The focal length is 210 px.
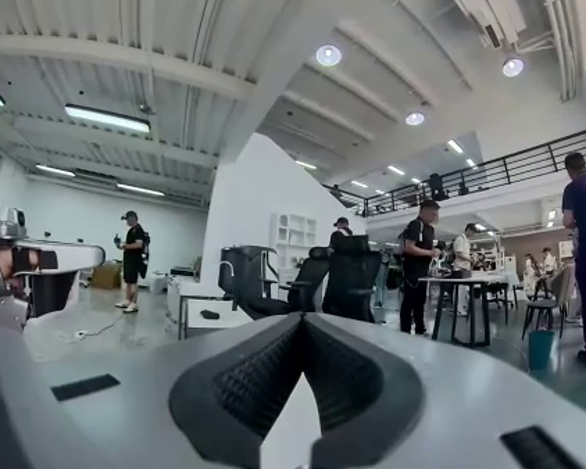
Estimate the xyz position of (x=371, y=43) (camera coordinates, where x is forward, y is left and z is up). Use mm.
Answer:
(3844, -1984, 4814)

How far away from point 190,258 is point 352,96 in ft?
23.738

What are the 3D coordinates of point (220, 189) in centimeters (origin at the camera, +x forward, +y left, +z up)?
(329.0, 120.1, 72.2)

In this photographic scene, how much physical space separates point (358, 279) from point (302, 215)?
3.225m

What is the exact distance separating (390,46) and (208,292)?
665.9 centimetres

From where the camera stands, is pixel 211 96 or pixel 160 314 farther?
pixel 160 314

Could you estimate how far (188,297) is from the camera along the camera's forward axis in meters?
2.190

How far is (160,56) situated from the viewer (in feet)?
4.712

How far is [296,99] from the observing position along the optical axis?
20.286ft

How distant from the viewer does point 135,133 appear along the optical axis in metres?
2.852

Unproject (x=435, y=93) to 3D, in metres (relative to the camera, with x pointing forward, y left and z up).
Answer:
(4.981, -4.581, 4.423)

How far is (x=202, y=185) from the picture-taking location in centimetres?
511.6

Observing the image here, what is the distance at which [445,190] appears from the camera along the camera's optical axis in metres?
5.810

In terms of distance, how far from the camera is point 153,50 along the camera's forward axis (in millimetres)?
1384

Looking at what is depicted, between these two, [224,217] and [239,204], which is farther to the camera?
[239,204]

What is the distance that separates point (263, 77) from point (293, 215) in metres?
3.253

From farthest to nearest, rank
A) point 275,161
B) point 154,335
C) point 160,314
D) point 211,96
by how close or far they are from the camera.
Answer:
point 275,161 → point 160,314 → point 154,335 → point 211,96

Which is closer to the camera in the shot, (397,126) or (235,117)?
(235,117)

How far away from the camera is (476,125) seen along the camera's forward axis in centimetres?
439.4

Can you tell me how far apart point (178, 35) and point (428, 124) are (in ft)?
24.754

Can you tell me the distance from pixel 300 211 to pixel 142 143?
140.26 inches

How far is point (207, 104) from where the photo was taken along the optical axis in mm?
2248

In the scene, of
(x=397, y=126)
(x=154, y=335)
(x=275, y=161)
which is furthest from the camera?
(x=397, y=126)
